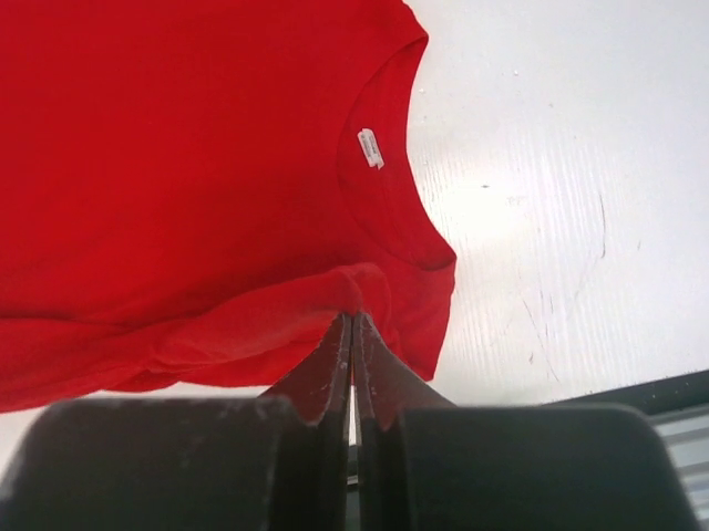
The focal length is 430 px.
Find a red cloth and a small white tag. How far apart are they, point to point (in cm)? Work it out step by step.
Red cloth: at (197, 212), depth ≈ 31.5 cm
Small white tag: at (368, 141), depth ≈ 30.6 cm
Offset across the image ≈ 13.4 cm
Depth offset = 31.5 - 30.6 = 0.9 cm
Straight-line distance = sqrt(offset across the image^2 + depth offset^2) = sqrt(13.4^2 + 0.9^2) = 13.4 cm
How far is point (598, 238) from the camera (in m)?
0.33
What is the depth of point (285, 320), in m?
0.27
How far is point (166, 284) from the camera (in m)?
0.32
